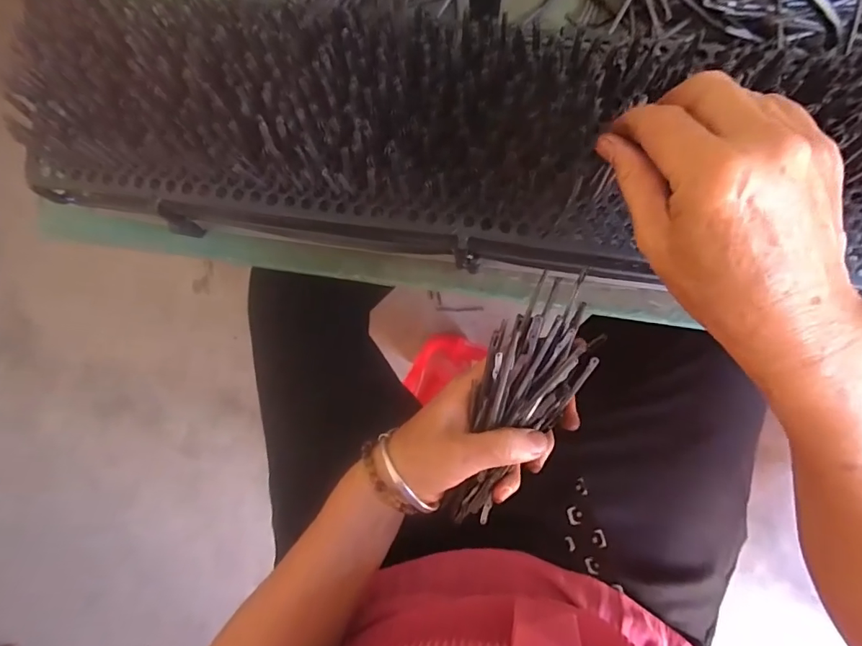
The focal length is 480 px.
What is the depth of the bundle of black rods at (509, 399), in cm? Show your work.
Edge pixels: (585, 301), (440, 508)
Actual span ≈ 15.3 cm
Span in the image = √((585 - 440)² + (508 - 301)²) = 253 px
Distance = focal length × actual span / span in the image = 480 × 15.3 / 253 = 29.0 cm
